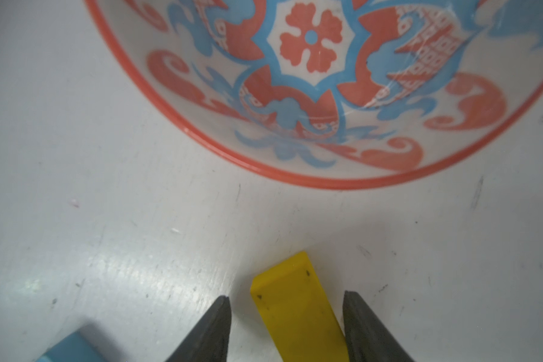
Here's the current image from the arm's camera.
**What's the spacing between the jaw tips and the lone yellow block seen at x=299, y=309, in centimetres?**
1.0 cm

